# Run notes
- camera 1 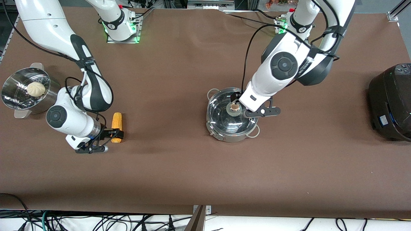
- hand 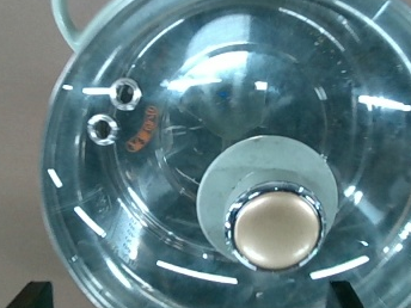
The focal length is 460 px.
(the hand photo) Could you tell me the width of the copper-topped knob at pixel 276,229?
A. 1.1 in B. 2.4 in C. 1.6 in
C
